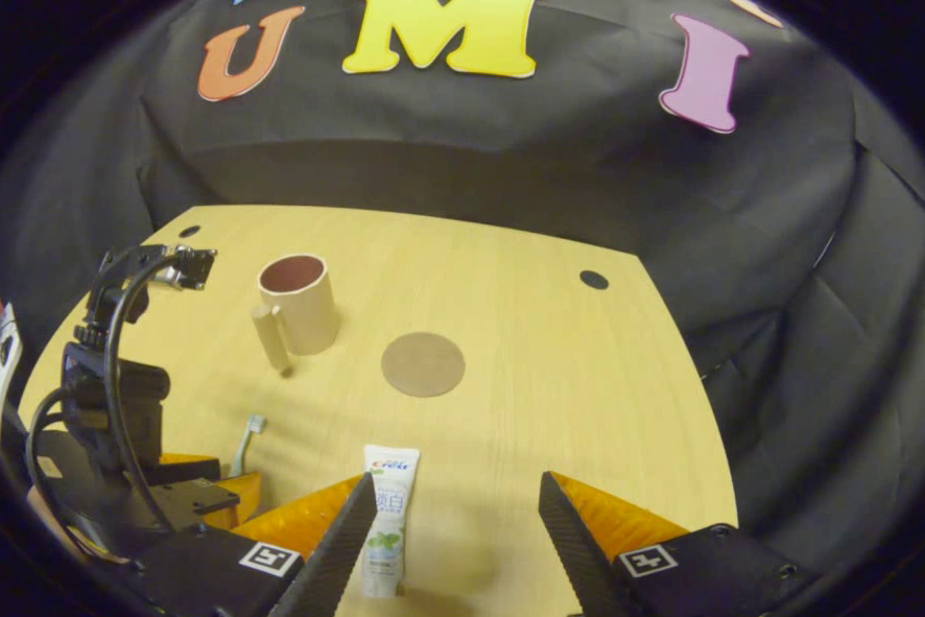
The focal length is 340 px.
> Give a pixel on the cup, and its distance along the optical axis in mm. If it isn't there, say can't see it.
(299, 303), 304 mm
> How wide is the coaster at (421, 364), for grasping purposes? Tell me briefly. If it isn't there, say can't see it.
Just about 94 mm.
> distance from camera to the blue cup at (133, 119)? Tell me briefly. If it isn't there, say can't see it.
can't see it
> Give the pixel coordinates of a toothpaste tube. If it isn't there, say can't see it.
(387, 521)
